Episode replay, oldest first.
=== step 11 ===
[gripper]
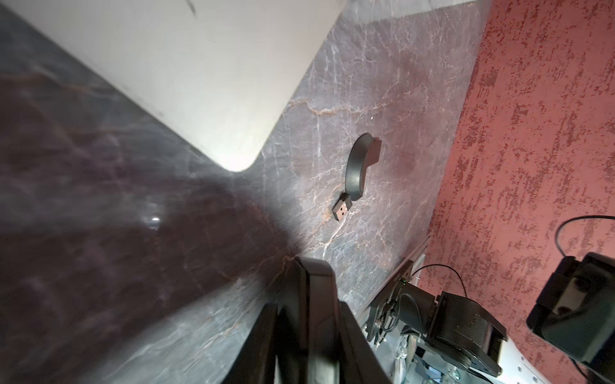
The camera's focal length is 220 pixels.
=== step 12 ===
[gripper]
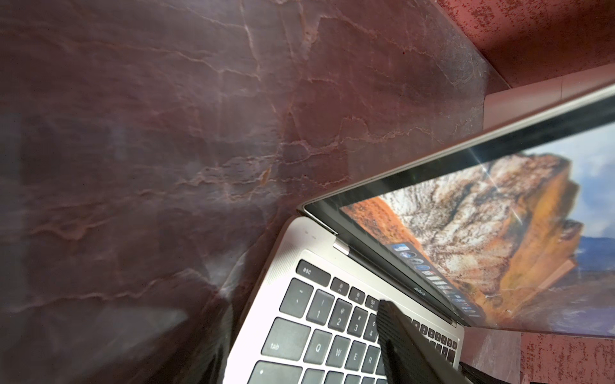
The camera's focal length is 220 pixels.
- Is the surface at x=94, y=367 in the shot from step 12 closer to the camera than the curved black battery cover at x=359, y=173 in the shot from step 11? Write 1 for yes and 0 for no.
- 1
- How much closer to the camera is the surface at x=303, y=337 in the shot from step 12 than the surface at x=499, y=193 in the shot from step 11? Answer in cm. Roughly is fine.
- 42 centimetres
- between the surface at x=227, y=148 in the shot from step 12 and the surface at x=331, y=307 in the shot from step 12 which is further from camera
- the surface at x=331, y=307 in the shot from step 12
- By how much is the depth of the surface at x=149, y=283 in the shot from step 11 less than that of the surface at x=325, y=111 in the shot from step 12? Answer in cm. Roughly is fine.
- 5 centimetres
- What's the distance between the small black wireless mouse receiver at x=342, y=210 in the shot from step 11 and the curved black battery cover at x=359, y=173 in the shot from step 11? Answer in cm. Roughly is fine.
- 3 centimetres
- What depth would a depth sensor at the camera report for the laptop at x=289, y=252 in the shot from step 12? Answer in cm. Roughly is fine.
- 11 centimetres
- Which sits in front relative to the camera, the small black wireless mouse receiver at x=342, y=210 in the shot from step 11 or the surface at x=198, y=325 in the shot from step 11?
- the surface at x=198, y=325 in the shot from step 11
